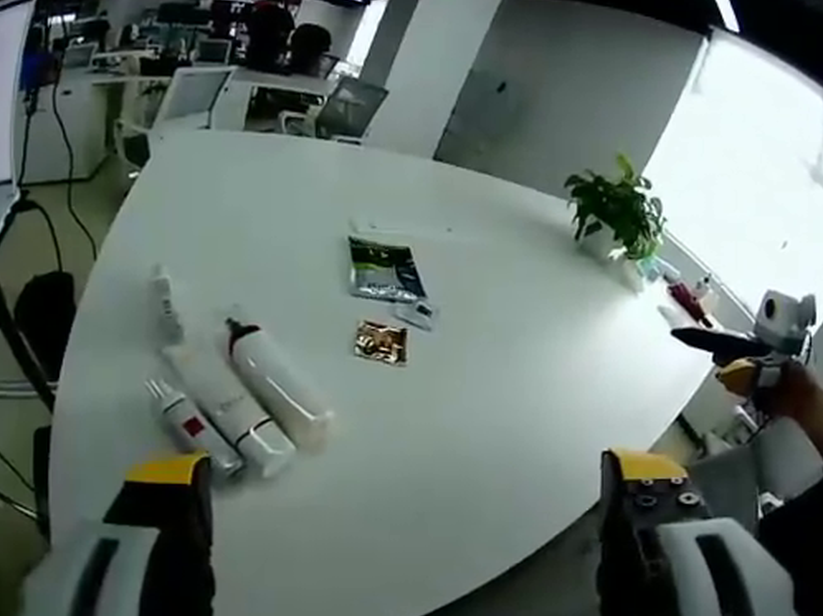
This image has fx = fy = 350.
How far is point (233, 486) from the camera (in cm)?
23.6
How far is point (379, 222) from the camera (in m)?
0.689
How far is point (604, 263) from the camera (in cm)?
107.1
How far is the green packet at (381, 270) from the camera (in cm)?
57.5
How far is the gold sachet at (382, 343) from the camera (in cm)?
44.6
